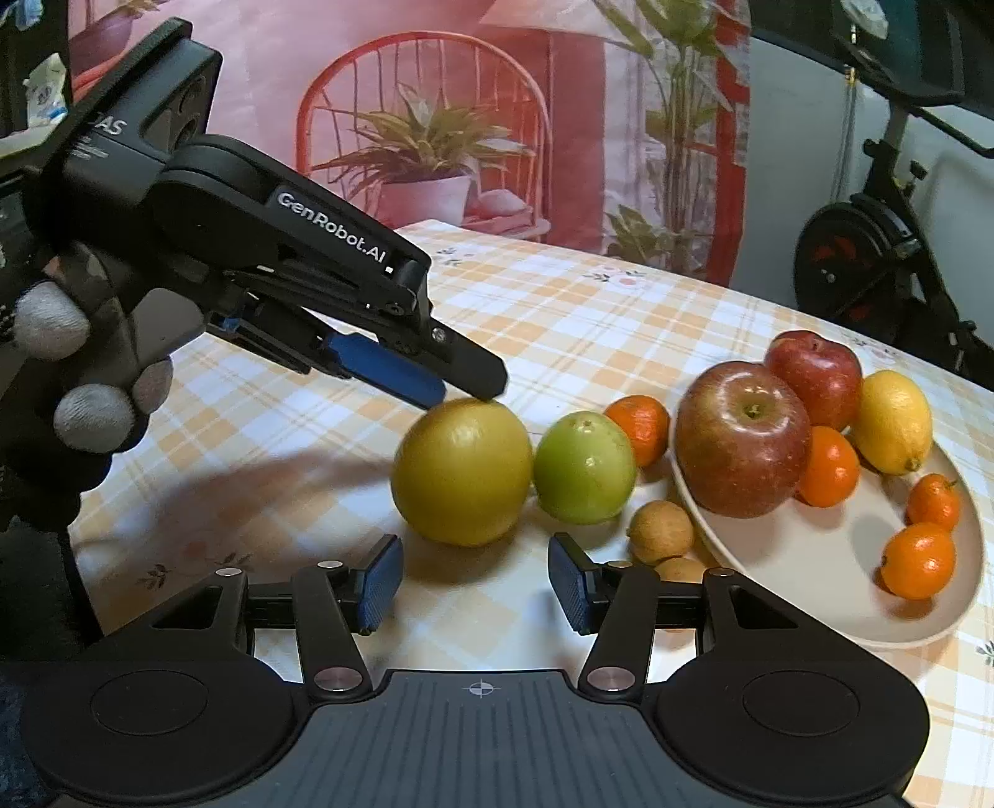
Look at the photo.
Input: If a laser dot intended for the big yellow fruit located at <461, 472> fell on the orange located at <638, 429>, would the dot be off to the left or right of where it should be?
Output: right
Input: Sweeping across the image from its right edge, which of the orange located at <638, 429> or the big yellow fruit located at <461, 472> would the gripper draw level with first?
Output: the orange
